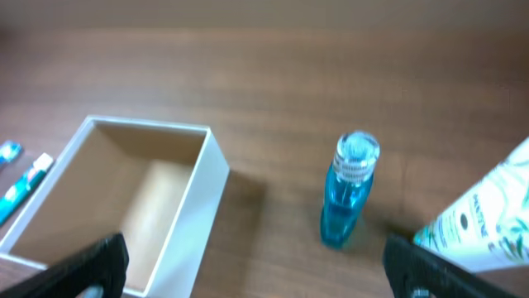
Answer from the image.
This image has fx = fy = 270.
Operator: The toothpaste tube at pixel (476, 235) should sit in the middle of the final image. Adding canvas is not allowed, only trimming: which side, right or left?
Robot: Left
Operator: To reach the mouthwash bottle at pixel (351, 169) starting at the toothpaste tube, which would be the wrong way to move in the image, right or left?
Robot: Right
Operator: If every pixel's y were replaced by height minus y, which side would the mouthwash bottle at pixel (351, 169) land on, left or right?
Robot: Right
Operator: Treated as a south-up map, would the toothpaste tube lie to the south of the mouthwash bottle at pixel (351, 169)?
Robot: No
